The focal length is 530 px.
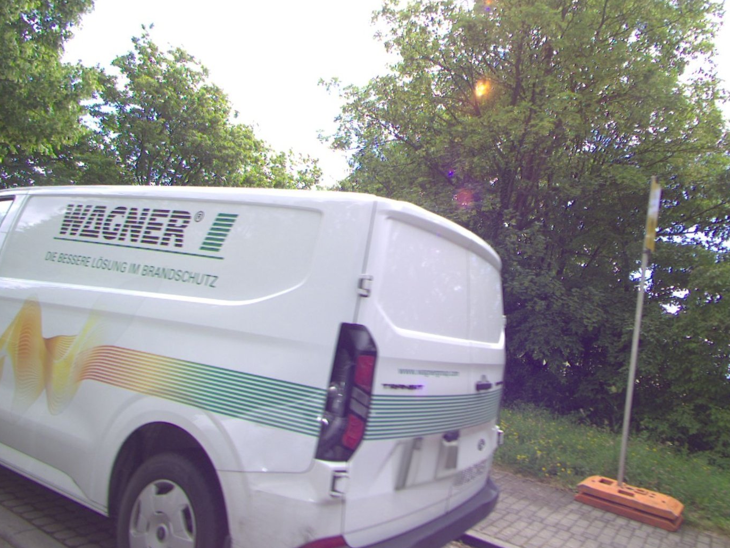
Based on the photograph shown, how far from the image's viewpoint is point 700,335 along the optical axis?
25.9 ft

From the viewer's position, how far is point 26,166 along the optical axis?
1051 inches

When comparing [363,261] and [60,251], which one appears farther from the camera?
[60,251]

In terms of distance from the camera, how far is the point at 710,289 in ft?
26.2

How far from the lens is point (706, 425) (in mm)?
8369

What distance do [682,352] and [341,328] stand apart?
8.13 meters

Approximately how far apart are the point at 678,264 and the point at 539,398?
3680 mm

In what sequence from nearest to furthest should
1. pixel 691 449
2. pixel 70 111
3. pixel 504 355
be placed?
1. pixel 504 355
2. pixel 691 449
3. pixel 70 111

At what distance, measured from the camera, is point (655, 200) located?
4592mm

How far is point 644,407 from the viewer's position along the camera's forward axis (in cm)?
890

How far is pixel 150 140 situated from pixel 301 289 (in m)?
26.0

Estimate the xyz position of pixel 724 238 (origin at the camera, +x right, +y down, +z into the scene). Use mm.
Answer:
(9564, -927, 13109)

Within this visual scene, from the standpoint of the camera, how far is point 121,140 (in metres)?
29.7

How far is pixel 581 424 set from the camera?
9539 millimetres

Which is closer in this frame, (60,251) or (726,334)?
(60,251)

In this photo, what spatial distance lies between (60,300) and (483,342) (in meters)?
2.33

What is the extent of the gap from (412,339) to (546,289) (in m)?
9.72

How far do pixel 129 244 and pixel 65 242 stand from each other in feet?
2.02

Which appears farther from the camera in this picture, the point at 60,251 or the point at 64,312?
the point at 60,251

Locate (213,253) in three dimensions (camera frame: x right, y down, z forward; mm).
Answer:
(-718, -86, 2621)

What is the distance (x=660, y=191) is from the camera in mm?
4711

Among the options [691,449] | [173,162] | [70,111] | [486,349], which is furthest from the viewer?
[173,162]

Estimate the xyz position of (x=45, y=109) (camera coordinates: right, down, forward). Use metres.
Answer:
(-4.73, -2.33, 8.57)
